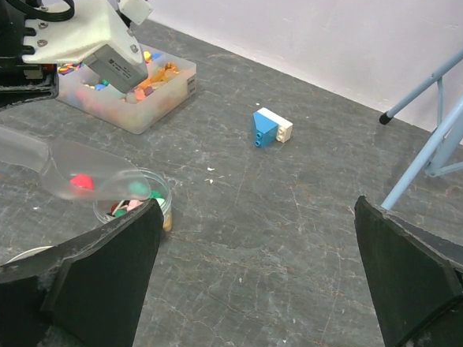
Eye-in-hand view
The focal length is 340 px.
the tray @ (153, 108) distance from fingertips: 45cm
